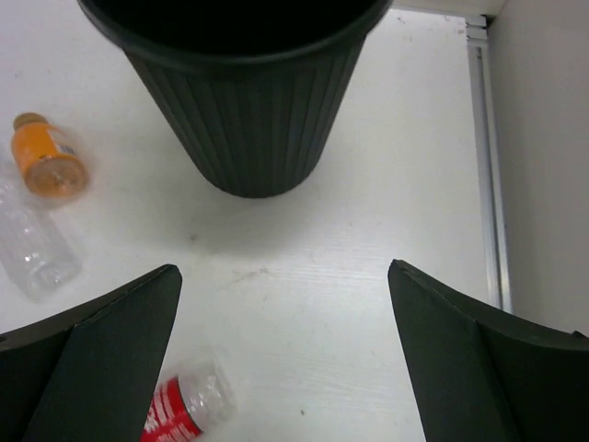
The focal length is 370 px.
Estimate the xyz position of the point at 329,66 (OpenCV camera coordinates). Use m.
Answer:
(0.023, -0.107, 0.248)

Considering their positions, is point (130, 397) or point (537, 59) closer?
point (130, 397)

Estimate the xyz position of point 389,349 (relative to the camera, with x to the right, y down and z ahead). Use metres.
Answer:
(0.110, 0.148, 0.426)

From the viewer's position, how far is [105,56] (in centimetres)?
53.7

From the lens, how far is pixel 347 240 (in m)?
0.466

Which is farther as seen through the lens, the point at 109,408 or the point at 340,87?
the point at 340,87

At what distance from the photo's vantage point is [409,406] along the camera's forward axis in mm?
407

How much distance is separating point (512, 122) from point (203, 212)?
474 mm

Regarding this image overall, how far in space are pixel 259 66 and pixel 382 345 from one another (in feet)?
1.115

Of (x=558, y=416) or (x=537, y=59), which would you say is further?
(x=537, y=59)

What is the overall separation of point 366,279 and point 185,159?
28.5 centimetres

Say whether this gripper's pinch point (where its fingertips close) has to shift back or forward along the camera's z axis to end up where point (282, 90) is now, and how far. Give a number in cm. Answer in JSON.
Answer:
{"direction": "forward", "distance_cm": 10.4}

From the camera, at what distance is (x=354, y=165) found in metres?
0.501

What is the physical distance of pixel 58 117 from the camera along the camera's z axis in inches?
19.70

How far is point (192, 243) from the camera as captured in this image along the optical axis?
45.3cm

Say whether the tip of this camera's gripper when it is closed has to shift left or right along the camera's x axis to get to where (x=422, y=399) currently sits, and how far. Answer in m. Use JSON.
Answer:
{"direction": "right", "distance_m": 0.044}

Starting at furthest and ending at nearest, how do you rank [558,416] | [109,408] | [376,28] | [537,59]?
[376,28] → [537,59] → [109,408] → [558,416]

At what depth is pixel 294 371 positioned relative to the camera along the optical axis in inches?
16.21

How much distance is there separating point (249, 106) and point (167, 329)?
0.586 feet

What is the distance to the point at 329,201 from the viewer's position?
0.481 metres

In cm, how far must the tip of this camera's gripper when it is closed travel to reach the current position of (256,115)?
16.3

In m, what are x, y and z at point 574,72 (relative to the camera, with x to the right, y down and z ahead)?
(0.342, -0.186, 0.441)

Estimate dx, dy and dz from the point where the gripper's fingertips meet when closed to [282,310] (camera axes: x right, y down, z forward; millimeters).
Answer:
(-11, 84, 284)

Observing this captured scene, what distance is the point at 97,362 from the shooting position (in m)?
0.088

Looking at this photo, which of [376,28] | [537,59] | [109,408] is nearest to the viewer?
[109,408]

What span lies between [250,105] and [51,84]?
0.424 meters
